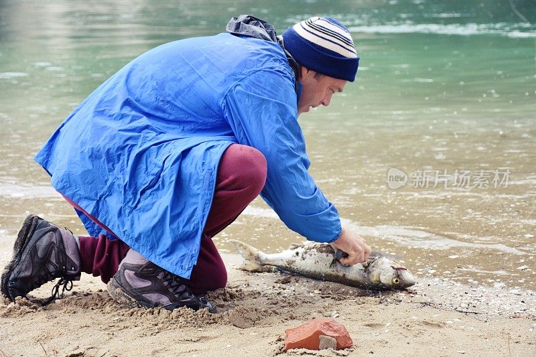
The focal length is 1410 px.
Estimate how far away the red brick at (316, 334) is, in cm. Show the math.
Edge pixels: (284, 338), (351, 338)
Real size ≈ 25.8 cm
Size in the image = 351 − 284 = 67 px
Depth = focal length × real size ÷ size in the image = 1410 × 25.8 ÷ 67 = 543.0 cm
